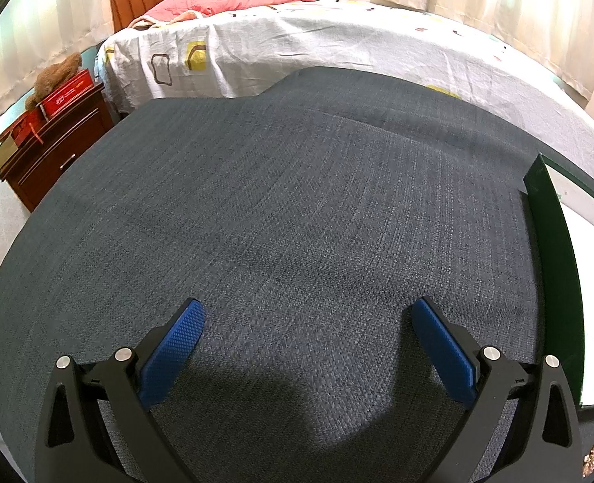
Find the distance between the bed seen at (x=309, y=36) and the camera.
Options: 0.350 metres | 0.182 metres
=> 0.350 metres
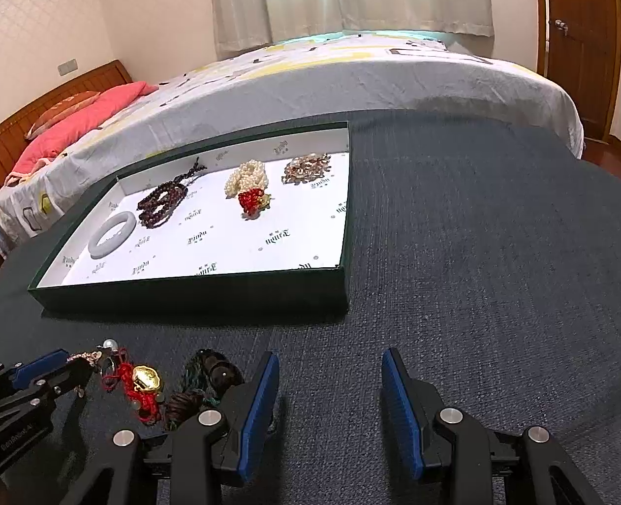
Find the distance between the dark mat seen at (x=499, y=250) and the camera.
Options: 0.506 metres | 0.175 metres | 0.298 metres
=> 0.175 metres
